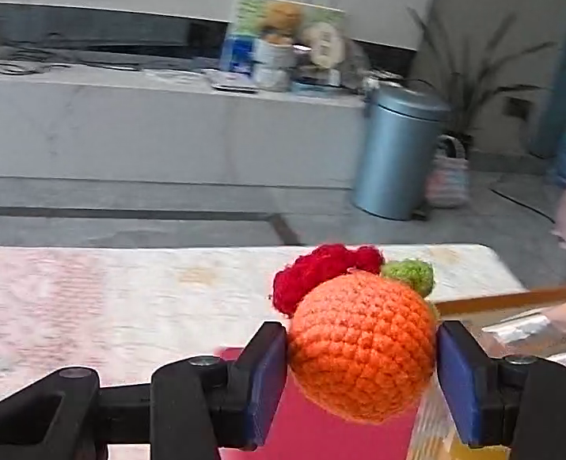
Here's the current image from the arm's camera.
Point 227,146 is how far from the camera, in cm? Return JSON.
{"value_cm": 185.4}
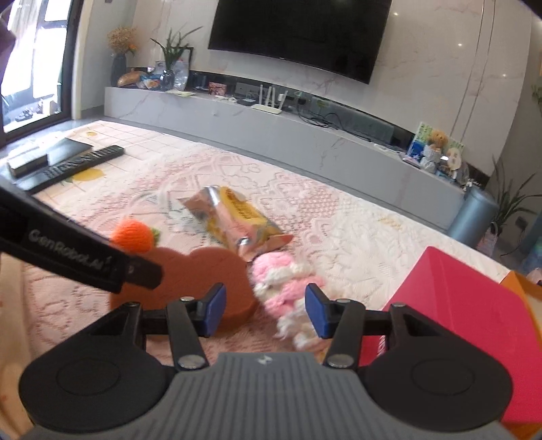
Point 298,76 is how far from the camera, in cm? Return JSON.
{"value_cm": 154.1}
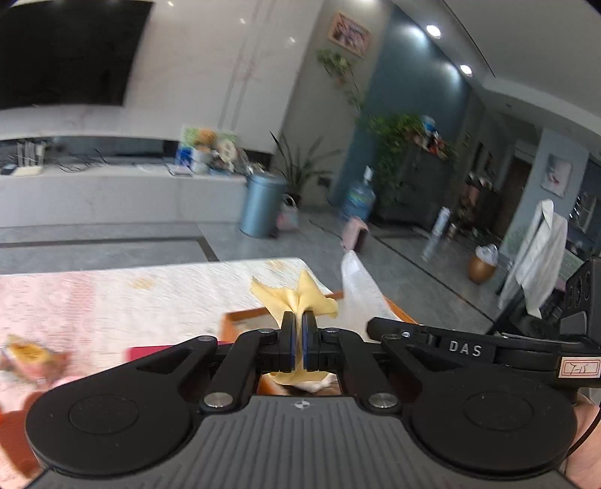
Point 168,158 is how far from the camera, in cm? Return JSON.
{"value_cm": 166.3}
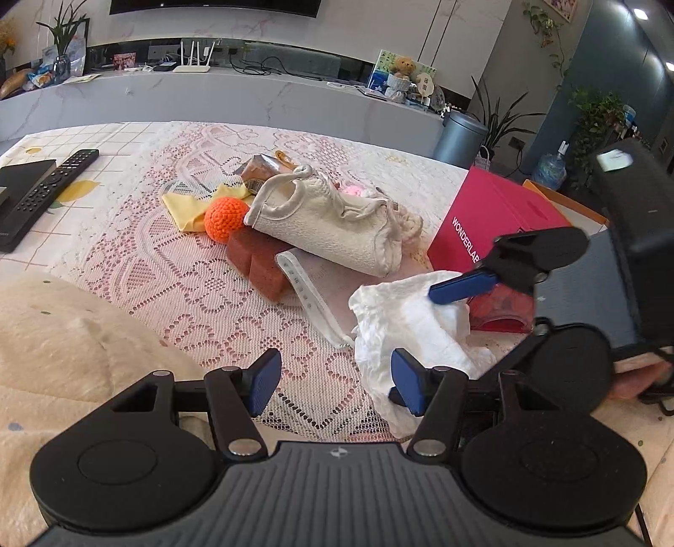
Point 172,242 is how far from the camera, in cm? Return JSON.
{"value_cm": 26.4}
